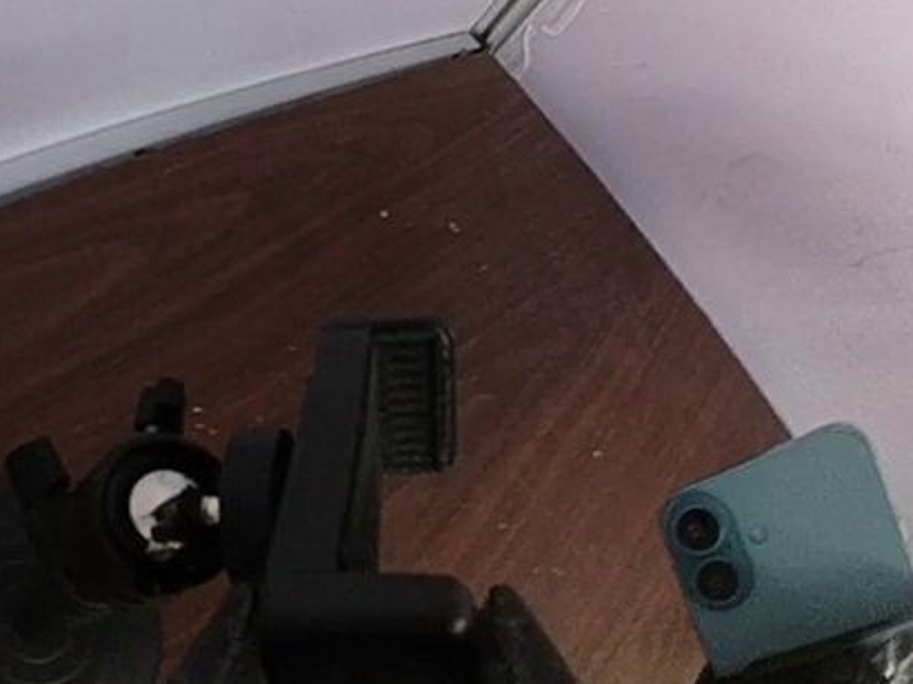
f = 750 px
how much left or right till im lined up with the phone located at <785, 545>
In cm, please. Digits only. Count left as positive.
-12.1
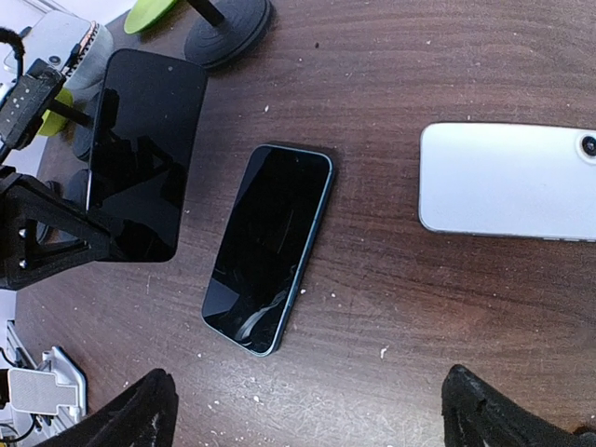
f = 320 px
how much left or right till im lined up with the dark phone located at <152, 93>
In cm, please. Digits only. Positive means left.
+9.9
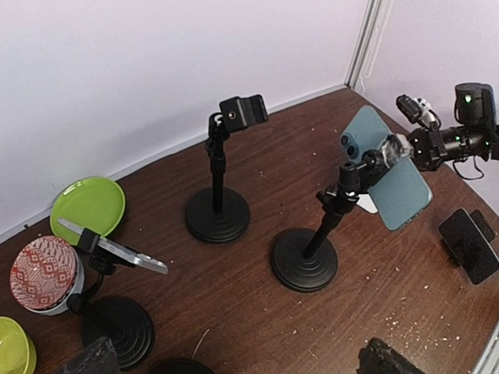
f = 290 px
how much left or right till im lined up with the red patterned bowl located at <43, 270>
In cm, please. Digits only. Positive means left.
+31.2
